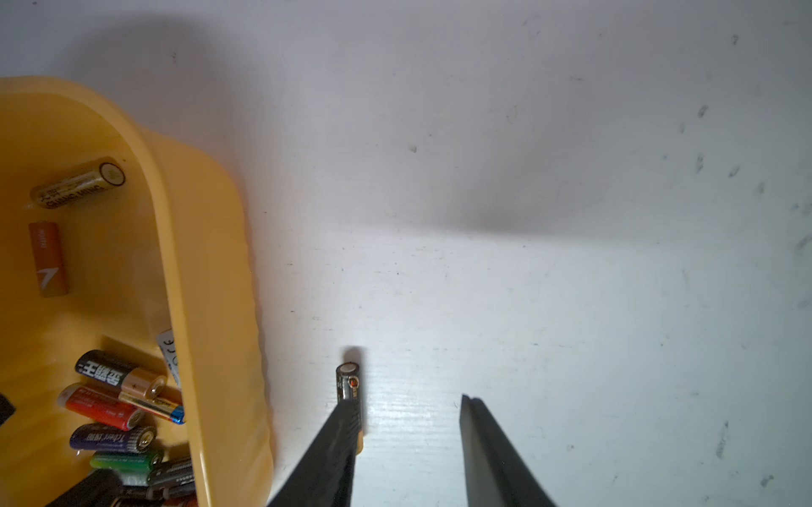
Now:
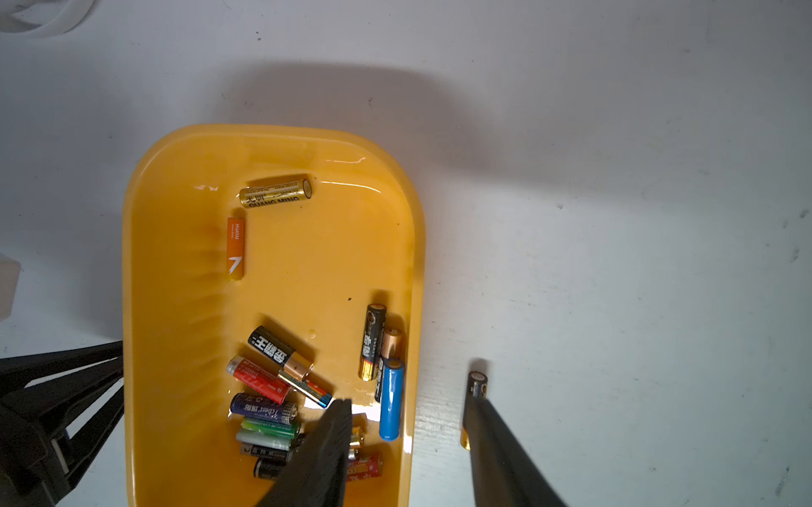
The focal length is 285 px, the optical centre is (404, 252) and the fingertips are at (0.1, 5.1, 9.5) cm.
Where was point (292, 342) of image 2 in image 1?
[135, 357]
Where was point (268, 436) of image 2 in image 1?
[123, 472]
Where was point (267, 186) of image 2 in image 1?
[63, 178]
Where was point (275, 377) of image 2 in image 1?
[117, 401]
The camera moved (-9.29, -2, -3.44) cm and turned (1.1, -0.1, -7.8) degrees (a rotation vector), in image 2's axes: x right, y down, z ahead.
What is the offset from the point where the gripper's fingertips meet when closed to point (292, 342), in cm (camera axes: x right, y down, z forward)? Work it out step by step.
Match in image 1: (135, 357)
Lens distortion: small
Without the rotation = (135, 357) rotated by (-1.1, 0.1, 7.8) degrees = (122, 325)
Parallax in x = 122 − 292 = -170 px
Pixels from centre = 122 − 404 = -282 px
Depth = (focal length × move right − pixels from centre × move ahead) ÷ parallax = (285 × (-9.29) − (-282) × (-3.44)) ÷ (-170) = (-2647.65 − 970.08) ÷ (-170) = -3617.73 ÷ (-170) = 21.3 cm
Right of the camera ≈ -8.4 cm
Down from the camera ≈ 6.3 cm
From the fingertips = (right, down, depth) − fingertips = (-8.4, 6.3, 21.3) − (0.1, 5.1, 9.5) = (-8.5, 1.2, 11.8) cm
Would closing now pinch that exact spot? no
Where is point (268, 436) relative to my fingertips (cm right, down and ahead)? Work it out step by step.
Match in image 1: (123, 472)
Lens distortion: small
Without the rotation = (123, 472) rotated by (-1.1, 0.1, 7.8) degrees = (92, 440)
Parallax in x = 92 − 268 = -176 px
Pixels from centre = 92 − 404 = -312 px
Depth = (focal length × move right − pixels from centre × move ahead) ÷ parallax = (285 × (-9.29) − (-312) × (-3.44)) ÷ (-176) = (-2647.65 − 1073.28) ÷ (-176) = -3720.93 ÷ (-176) = 21.1 cm
Right of the camera ≈ -10.1 cm
Down from the camera ≈ 12.7 cm
From the fingertips = (right, down, depth) − fingertips = (-10.1, 12.7, 21.1) − (0.1, 5.1, 9.5) = (-10.2, 7.6, 11.6) cm
Would closing now pinch that exact spot? no
